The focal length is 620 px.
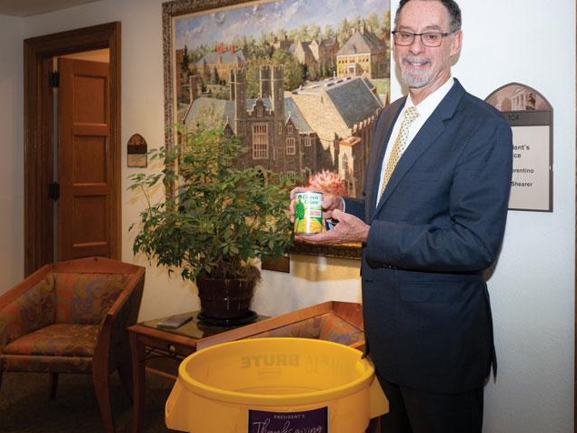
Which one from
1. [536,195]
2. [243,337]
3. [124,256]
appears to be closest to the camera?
[536,195]

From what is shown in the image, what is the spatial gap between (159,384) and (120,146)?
1662mm

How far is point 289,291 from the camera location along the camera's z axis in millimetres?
3581

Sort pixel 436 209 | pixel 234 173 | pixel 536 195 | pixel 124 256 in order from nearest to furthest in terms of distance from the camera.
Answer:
pixel 436 209, pixel 536 195, pixel 234 173, pixel 124 256

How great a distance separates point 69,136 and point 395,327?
13.3 ft

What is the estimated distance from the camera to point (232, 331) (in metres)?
2.33

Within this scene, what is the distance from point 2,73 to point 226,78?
2254 mm

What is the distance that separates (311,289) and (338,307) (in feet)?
3.03

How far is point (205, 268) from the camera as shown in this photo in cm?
278

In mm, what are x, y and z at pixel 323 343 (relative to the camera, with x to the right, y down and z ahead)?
(95, 339, 1668)

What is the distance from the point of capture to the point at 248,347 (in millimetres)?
1660

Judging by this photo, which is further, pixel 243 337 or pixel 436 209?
pixel 243 337

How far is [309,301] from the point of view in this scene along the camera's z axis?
3.48 meters

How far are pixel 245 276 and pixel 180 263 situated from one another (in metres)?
0.32

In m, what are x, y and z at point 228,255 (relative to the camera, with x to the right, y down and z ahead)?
(-0.28, 0.18, 2.86)

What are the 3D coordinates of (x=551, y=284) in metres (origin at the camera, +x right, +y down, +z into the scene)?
(0.77, 0.20, 1.83)

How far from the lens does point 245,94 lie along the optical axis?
369 centimetres

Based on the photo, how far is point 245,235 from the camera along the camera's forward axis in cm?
277

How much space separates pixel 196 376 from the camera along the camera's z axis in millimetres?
1530

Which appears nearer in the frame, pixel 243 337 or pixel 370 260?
pixel 370 260

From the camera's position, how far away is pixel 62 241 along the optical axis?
4968mm

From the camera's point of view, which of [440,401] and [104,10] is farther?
[104,10]

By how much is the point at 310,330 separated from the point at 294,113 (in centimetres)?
147
